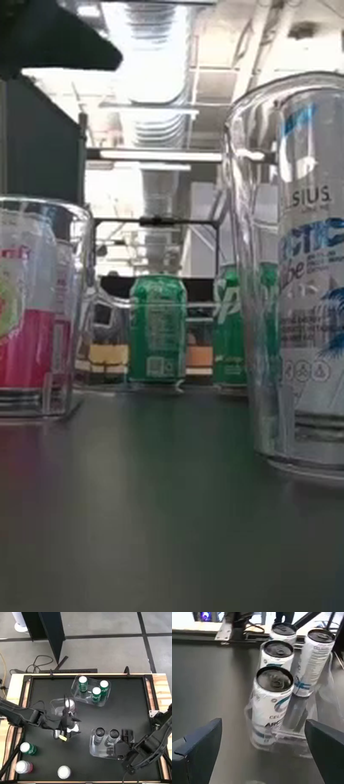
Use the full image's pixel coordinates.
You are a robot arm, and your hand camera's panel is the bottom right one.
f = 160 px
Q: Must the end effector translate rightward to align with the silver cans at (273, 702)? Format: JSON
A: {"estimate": true}
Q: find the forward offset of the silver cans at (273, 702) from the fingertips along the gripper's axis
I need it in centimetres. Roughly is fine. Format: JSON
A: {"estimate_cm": 10}
